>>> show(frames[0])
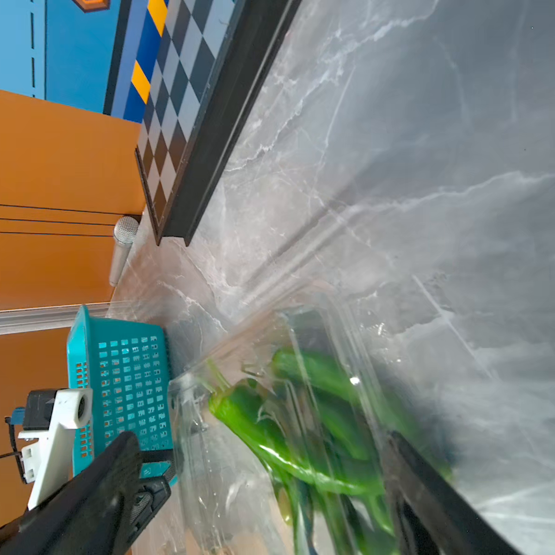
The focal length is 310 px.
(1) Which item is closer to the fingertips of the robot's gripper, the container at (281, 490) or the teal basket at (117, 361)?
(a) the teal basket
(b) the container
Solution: (b) the container
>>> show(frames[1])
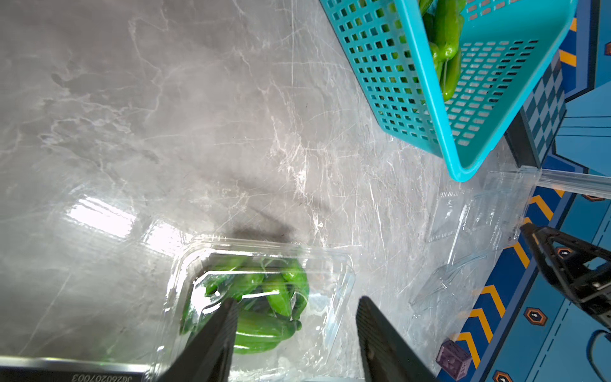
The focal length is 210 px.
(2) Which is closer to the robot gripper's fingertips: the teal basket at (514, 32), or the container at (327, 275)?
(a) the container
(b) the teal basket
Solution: (a) the container
